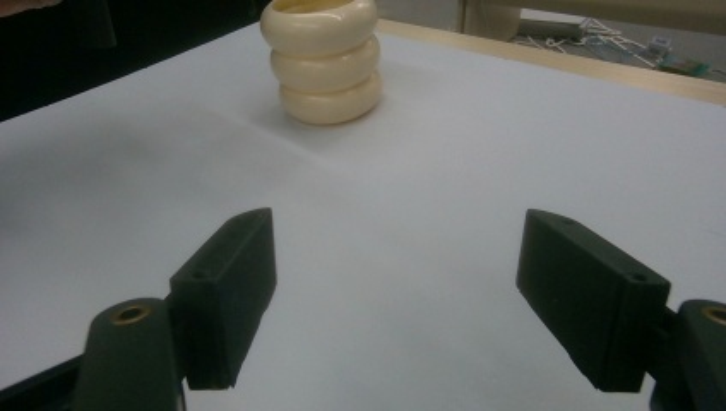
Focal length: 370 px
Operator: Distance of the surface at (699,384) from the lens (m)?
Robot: 0.054 metres
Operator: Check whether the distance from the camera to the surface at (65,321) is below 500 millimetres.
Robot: yes
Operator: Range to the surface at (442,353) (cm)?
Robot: 18.8 centimetres
